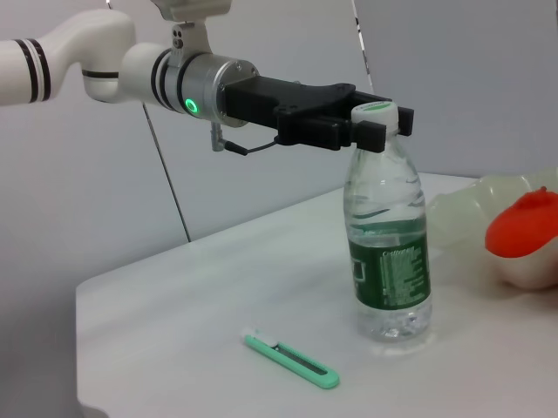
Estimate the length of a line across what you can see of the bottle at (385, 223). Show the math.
Physical size ≈ 18.3 cm
Opposite edges: (375, 102), (395, 340)
Size in the image = √((395 - 375)² + (340 - 102)²) = 239 px
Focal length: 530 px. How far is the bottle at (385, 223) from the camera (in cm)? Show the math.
Distance = focal length · physical size / size in the image = 530 · 18.3 / 239 = 40.6 cm
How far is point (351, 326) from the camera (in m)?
0.46
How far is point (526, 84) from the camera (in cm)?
66.6
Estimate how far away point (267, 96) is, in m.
0.40
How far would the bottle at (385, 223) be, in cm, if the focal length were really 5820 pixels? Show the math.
Distance = focal length · physical size / size in the image = 5820 · 18.3 / 239 = 445.6 cm
